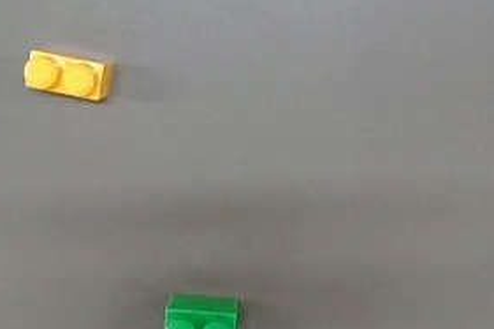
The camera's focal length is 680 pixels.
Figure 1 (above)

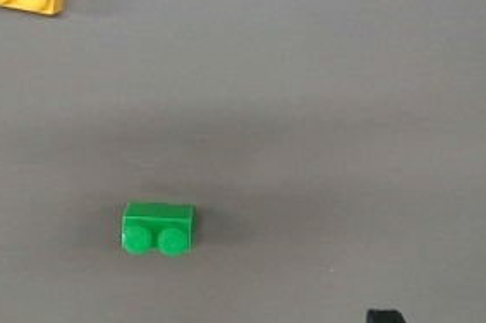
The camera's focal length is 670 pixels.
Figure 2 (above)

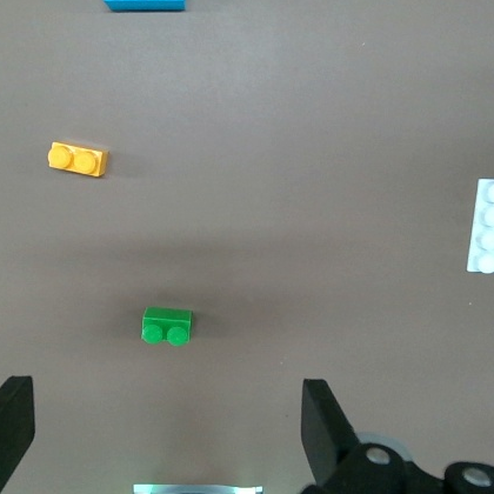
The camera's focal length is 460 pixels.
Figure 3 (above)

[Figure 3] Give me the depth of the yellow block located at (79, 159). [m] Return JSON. {"value_m": 0.548}
